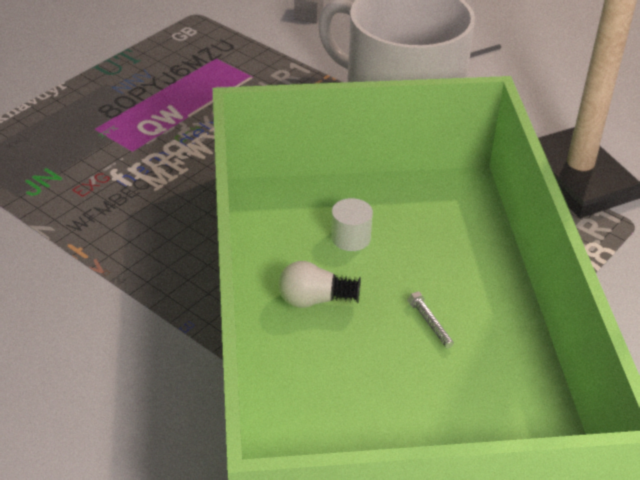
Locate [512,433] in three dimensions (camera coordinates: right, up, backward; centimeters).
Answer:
(10.5, -10.5, -55.1)

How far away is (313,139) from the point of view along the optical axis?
2.271 feet

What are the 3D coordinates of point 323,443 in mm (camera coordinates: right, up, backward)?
(2, -109, -544)

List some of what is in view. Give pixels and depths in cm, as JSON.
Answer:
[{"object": "bulb", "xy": [315, 285], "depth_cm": 60.1}]

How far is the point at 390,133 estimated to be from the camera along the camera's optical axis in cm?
69.5

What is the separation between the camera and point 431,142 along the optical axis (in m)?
0.70

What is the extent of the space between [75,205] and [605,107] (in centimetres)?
36.2

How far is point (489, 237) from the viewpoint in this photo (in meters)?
0.67

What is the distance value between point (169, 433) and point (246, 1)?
1.543ft

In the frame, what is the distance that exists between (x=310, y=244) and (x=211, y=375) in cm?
12.2

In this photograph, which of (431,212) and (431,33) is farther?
(431,33)

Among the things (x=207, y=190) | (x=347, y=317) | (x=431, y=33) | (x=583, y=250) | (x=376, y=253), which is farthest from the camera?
(x=431, y=33)

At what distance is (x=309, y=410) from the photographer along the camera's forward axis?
56.0 cm

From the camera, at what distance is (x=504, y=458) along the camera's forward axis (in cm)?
45.8

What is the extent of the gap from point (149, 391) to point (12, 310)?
0.11 meters

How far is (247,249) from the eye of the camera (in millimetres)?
655

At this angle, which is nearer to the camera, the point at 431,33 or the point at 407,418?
the point at 407,418

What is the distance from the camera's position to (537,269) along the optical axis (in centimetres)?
62.3
